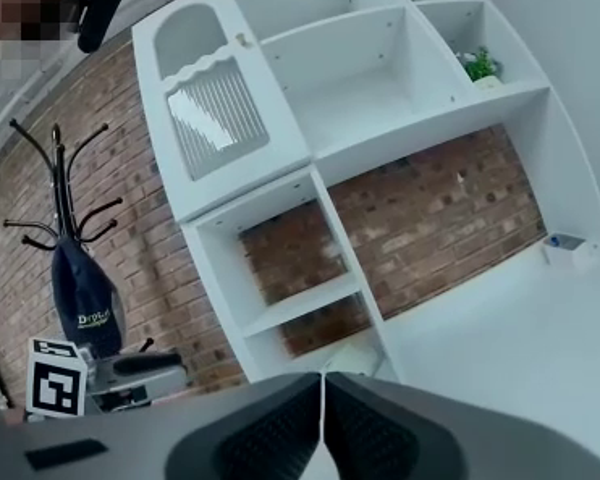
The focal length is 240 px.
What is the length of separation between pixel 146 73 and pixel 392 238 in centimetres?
85.6

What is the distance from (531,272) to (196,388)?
125.3cm

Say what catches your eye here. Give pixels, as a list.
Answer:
- coat stand [80, 282]
- small box [563, 243]

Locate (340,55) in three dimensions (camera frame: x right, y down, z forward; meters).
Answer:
(0.107, -0.543, 0.624)

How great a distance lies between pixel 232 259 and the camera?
62.6cm

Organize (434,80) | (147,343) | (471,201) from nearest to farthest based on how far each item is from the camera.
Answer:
(434,80)
(147,343)
(471,201)

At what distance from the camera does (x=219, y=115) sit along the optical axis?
493 millimetres

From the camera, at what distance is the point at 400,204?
0.771m

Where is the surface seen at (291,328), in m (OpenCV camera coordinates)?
(-0.030, 0.295, 0.783)

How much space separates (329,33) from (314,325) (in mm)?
851

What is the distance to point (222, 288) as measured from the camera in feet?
1.627

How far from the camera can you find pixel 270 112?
0.469 metres

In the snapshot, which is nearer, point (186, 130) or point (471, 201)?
point (186, 130)

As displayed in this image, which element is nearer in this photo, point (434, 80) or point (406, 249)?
point (434, 80)

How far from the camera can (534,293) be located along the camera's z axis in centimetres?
54.2

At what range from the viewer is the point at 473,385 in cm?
52.6

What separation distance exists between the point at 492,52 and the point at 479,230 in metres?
0.602

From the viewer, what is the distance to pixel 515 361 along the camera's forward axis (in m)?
0.509
